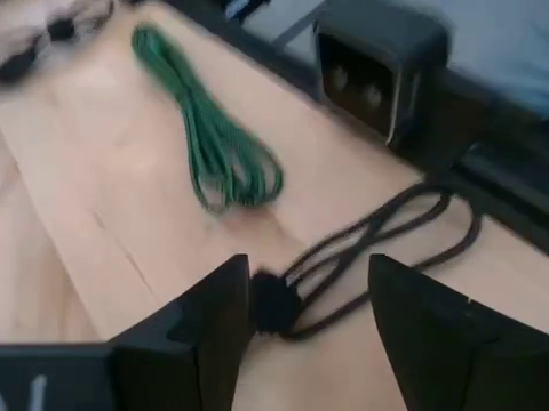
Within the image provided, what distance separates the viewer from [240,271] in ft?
0.304

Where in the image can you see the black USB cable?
(276, 304)

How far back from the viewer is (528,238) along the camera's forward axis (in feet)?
0.444

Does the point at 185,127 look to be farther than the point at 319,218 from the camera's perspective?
Yes

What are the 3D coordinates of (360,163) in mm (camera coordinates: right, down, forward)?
(40, -19, 171)

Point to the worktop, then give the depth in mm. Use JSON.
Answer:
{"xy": [81, 206], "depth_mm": 206}

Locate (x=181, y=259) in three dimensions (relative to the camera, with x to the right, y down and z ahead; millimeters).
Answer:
(-43, 25, 171)

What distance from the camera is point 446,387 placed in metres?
0.067

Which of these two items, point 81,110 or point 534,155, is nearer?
point 534,155

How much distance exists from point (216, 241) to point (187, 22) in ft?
0.603

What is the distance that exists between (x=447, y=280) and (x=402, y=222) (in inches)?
1.14

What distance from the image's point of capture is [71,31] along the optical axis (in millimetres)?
288

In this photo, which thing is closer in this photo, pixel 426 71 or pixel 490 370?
pixel 490 370

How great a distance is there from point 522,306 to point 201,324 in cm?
11.6

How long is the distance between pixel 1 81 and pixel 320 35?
0.882ft

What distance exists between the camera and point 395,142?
15.7cm

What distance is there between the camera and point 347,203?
6.39 inches

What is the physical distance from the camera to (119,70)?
0.862 feet

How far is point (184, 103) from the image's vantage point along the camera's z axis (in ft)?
0.697
